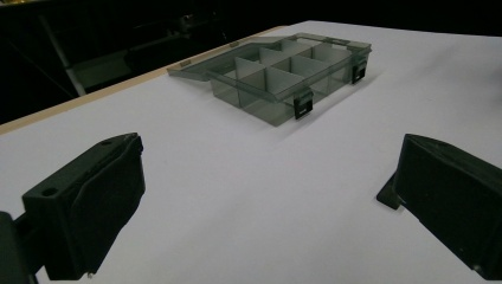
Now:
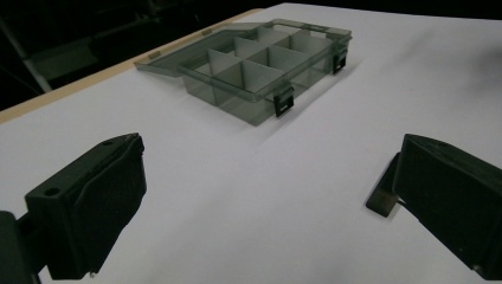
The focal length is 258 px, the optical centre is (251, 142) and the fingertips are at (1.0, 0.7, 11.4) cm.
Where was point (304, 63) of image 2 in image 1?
[324, 71]
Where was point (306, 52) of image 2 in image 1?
[326, 61]
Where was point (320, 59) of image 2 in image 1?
[339, 68]
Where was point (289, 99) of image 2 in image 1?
[308, 103]
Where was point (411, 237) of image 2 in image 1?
[419, 228]
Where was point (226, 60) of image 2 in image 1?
[251, 67]
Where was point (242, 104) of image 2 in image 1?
[264, 107]
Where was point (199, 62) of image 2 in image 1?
[226, 69]
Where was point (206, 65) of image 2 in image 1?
[232, 72]
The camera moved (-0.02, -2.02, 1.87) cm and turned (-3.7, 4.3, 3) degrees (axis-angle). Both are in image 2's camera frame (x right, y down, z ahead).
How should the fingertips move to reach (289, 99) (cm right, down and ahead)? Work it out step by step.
Match in image 1: (308, 103)
Lens distortion: small
Corrected for the turn = (308, 103) rotated by (3.7, -4.3, -3) degrees = (286, 84)
Disparity in y = 84 - 99 = -15 px
Pixels from centre = 84 - 142 = -58 px
Depth = (focal length * move down - pixels from centre * move ahead) / disparity = (258 * (-2.02) - (-58) * 1.87) / (-15) = (-521.16 - (-108.46)) / (-15) = -412.7 / (-15) = 27.5 cm
Right of the camera = (x - centre x) * depth / focal length = (289 - 251) * 27.5 / 258 = 4.1 cm
Down from the camera = (y - centre y) * depth / focal length = (99 - 142) * 27.5 / 258 = -4.6 cm
Offset = (right, down, depth) - fingertips = (4.1, -4.6, 27.5) - (1.0, 0.7, 11.4) = (3.1, -5.3, 16.1) cm
Between the fingers? no
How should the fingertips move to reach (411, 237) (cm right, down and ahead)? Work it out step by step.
Match in image 1: (419, 228)
Lens distortion: small
Corrected for the turn = (419, 228) rotated by (3.7, -4.3, -3) degrees = (394, 199)
Disparity in y = 199 - 237 = -38 px
Pixels from centre = 199 - 142 = 57 px
Depth = (focal length * move down - pixels from centre * move ahead) / disparity = (258 * (-2.02) - 57 * 1.87) / (-38) = (-521.16 - 106.59) / (-38) = -627.75 / (-38) = 16.5 cm
Right of the camera ~ 10.4 cm
Down from the camera ~ 6.2 cm
Offset = (right, down, depth) - fingertips = (10.4, 6.2, 16.5) - (1.0, 0.7, 11.4) = (9.4, 5.5, 5.1) cm
Between the fingers? no
